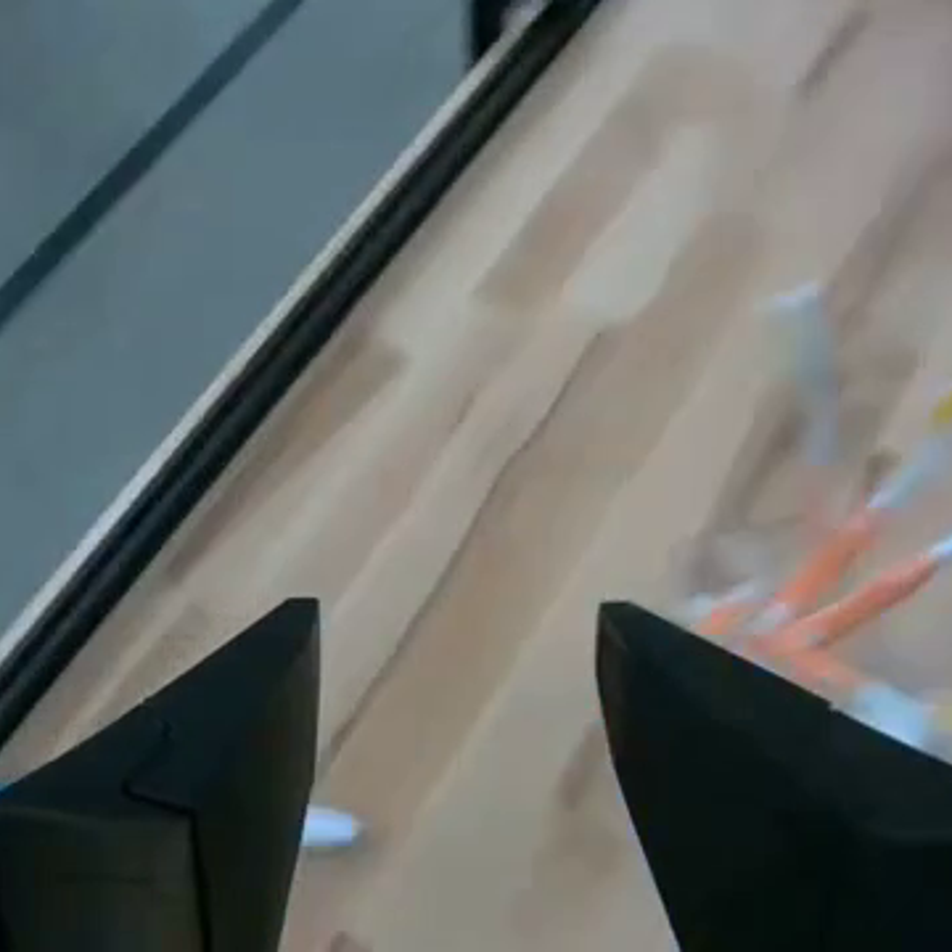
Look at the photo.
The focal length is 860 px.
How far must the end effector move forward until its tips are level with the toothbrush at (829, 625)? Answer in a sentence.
Depth-wise, along the approach, the toothbrush at (829, 625) lies in front of the fingers by 24.0 cm.
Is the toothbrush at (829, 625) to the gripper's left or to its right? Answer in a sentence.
The side of the gripper that the toothbrush at (829, 625) is on is the right.
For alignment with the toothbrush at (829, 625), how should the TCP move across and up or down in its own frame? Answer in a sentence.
To line the gripper up with the toothbrush at (829, 625) in its own frame, it should move 18.9 cm to the right and 13.4 cm down.
